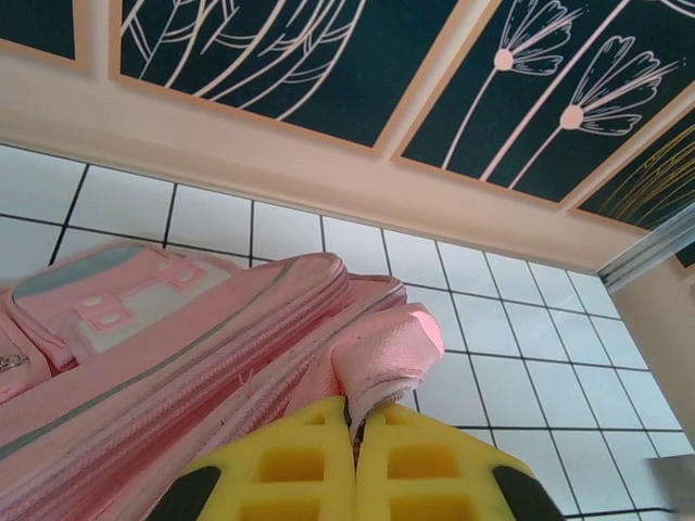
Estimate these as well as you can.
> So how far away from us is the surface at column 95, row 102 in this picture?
Around 19 inches.
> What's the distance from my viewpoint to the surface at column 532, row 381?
Around 24 inches.
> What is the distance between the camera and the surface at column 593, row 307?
Around 31 inches.
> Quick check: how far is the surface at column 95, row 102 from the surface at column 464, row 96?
Around 17 inches.
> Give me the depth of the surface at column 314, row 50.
Around 18 inches.
